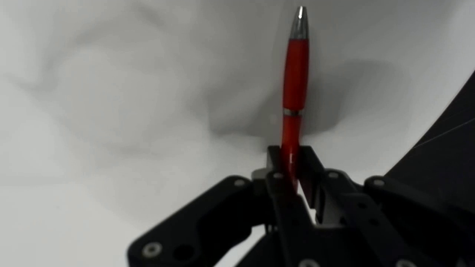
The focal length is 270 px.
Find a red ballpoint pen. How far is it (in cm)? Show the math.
Pixel: (295, 73)
Opposite edges: (283, 97), (305, 98)
Apparent size = sqrt((305 - 283)^2 + (98 - 97)^2) = 22 px
True size ≈ 1.2 cm
Distance = focal length * true size / apparent size = 270 * 1.2 / 22 = 14.7 cm
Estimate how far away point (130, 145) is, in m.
0.188
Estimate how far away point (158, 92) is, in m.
0.172
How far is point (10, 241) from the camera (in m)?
0.224
